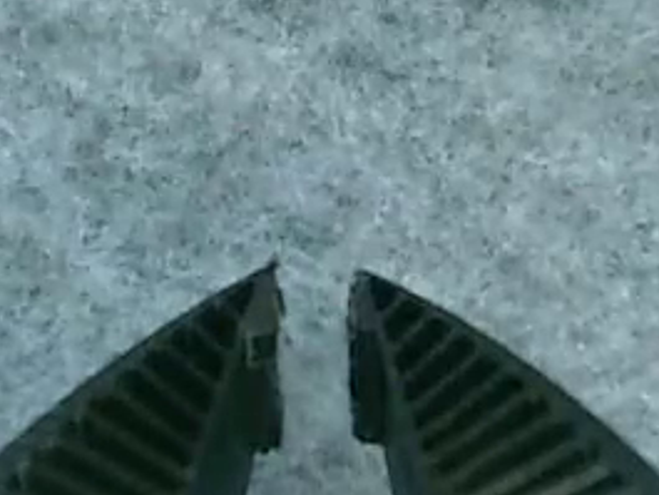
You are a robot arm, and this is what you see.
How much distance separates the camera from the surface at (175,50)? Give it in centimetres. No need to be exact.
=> About 14 centimetres
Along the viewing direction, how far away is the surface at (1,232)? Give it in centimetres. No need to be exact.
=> About 14 centimetres
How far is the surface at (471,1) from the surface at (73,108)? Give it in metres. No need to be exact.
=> About 0.05 metres
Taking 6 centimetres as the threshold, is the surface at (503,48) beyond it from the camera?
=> Yes
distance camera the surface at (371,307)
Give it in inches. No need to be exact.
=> About 5 inches
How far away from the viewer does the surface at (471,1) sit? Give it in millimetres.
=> About 132 millimetres
